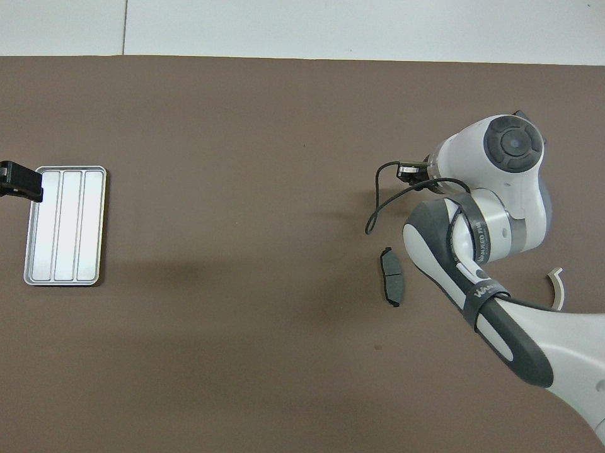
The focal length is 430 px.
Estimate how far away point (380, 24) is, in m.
0.949
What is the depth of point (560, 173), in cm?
89.6
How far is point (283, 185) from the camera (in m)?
0.889
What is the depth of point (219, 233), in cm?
88.2
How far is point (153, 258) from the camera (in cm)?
86.7
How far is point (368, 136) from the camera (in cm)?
90.5
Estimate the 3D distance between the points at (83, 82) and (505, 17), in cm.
93.1
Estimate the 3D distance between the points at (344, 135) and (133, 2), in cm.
54.7
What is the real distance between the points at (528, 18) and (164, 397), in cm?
110.8
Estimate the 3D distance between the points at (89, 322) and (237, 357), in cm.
29.7
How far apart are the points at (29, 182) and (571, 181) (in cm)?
96.6
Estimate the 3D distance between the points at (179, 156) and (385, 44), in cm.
50.5
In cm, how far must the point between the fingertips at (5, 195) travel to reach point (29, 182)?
10.4
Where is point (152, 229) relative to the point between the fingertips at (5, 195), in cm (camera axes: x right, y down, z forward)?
11.0, 4.8, 27.5
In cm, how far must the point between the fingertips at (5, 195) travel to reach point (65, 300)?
31.5
